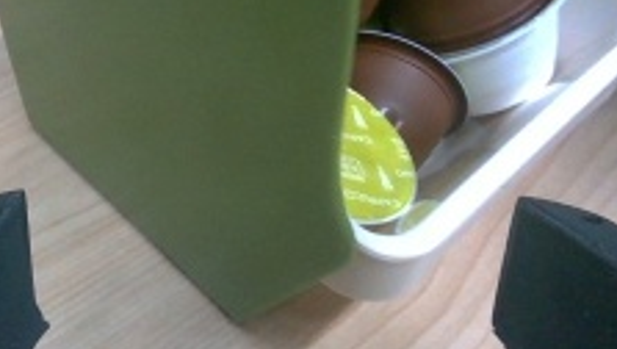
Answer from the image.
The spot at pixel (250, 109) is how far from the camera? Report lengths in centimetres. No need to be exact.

12

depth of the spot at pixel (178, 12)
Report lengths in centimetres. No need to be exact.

12

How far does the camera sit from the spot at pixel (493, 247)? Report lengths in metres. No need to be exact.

0.21

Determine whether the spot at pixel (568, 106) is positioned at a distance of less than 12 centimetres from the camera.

no

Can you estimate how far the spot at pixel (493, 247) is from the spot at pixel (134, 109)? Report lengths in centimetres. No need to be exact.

13

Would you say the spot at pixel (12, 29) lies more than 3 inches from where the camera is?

yes

